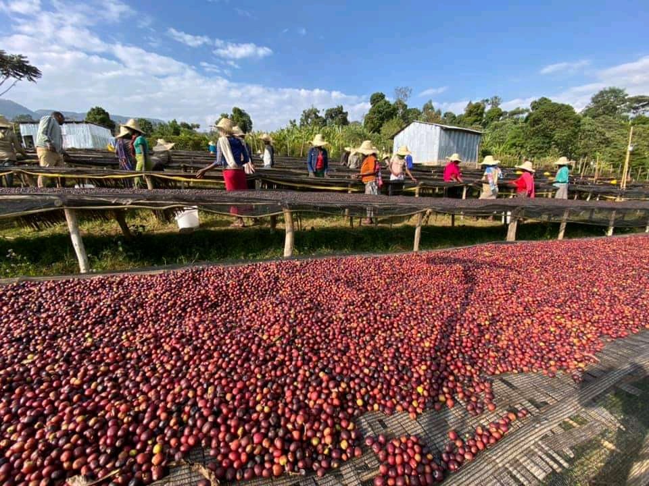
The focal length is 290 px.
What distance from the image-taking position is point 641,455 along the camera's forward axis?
1.24m

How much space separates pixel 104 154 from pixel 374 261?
9427mm

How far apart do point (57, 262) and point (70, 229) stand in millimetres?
938

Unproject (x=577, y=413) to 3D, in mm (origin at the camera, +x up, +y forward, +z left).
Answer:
(-859, 1457, -1270)

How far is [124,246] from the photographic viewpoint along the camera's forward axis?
3.91 metres

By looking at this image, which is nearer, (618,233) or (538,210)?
(538,210)

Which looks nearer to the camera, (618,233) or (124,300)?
(124,300)

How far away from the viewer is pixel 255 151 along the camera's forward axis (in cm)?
1703

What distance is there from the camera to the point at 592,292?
2.84 metres

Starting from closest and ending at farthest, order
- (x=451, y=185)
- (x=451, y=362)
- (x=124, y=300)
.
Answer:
(x=451, y=362)
(x=124, y=300)
(x=451, y=185)

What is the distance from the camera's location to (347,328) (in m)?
2.04

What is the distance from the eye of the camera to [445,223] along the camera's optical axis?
6.82 m

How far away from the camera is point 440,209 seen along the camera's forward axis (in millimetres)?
4422

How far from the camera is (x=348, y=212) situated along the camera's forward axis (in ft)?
13.4

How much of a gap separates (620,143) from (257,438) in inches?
1115

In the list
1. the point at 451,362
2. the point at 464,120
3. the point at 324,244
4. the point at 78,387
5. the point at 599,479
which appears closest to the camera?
the point at 599,479

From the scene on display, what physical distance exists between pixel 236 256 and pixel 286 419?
3072 mm

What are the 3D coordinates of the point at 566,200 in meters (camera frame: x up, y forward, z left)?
(0.99, 6.70, -5.59)

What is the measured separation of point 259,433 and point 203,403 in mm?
319

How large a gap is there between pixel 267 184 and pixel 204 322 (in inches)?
146

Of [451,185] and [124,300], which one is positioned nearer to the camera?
[124,300]

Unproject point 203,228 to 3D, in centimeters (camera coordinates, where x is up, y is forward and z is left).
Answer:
(25, 503, 211)

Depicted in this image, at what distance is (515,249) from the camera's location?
419 centimetres
